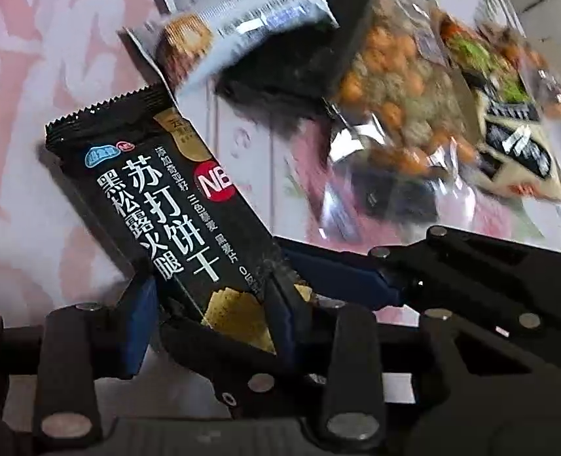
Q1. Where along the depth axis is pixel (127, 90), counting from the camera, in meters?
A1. Roughly 0.198 meters

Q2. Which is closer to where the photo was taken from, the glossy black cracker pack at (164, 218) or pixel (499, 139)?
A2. The glossy black cracker pack at (164, 218)

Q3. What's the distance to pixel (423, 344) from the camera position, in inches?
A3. Roughly 3.7 inches

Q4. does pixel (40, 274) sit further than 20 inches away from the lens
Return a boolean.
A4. False

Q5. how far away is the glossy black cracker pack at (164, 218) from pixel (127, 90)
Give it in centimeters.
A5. Roughly 6.9 centimeters

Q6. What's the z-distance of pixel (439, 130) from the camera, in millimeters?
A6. Roughly 262 millimeters

